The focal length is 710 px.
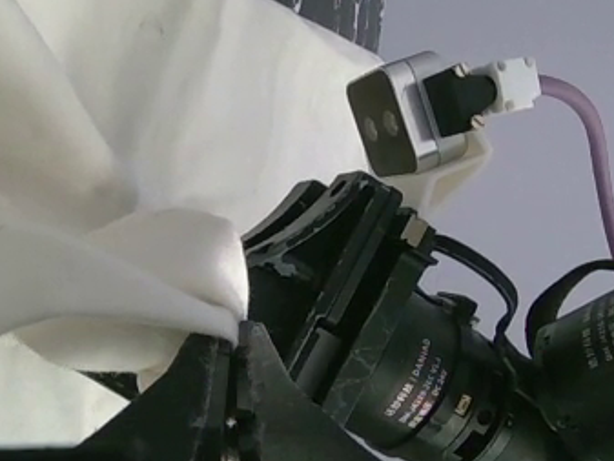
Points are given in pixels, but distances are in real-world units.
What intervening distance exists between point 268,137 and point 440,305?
0.662 feet

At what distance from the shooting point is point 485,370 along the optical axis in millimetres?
252

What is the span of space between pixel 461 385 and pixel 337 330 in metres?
0.050

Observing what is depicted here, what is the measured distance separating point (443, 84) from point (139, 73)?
4.56 inches

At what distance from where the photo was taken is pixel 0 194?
20.3cm

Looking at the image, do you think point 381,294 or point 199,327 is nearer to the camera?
point 199,327

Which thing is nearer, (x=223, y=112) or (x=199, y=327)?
(x=199, y=327)

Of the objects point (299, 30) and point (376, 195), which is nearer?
point (376, 195)

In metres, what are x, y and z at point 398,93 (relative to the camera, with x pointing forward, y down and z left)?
(0.257, -0.048, -0.032)

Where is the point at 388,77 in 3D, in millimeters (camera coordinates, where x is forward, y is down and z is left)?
(258, -55, -29)

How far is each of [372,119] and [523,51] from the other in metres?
0.484

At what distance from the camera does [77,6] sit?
22.9 cm

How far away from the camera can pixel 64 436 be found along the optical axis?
0.277m

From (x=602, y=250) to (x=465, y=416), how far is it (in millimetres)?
547

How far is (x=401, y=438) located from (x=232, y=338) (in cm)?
13.6

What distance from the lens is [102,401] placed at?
301 millimetres

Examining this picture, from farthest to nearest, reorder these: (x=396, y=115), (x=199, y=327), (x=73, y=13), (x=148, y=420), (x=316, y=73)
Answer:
1. (x=316, y=73)
2. (x=396, y=115)
3. (x=73, y=13)
4. (x=199, y=327)
5. (x=148, y=420)

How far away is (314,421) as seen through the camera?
89 mm

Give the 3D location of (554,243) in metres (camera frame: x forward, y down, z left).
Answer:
(0.746, 0.013, -0.251)

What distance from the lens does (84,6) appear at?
232 millimetres

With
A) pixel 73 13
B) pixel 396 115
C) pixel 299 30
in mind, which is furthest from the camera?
pixel 299 30

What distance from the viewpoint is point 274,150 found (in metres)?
0.446

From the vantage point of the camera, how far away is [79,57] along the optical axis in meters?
0.236
